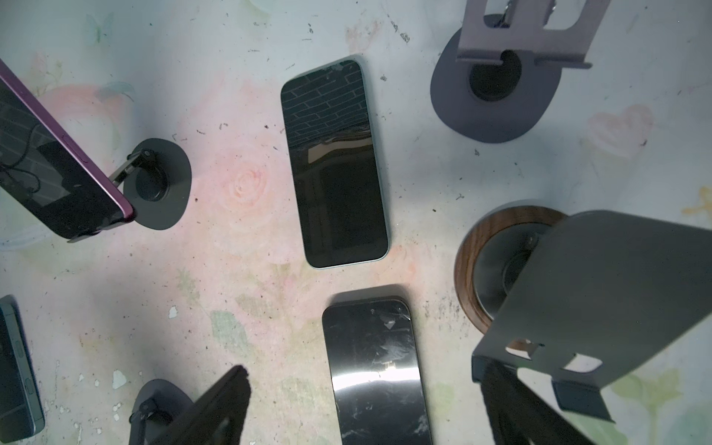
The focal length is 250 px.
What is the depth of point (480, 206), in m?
0.185
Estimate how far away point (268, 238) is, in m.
0.222
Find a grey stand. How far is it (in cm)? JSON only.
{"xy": [612, 291], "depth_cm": 10.2}
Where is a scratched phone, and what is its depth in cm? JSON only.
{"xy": [75, 193], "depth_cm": 17.9}
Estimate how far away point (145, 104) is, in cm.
25.0
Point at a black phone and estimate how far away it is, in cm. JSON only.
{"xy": [325, 107], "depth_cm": 20.0}
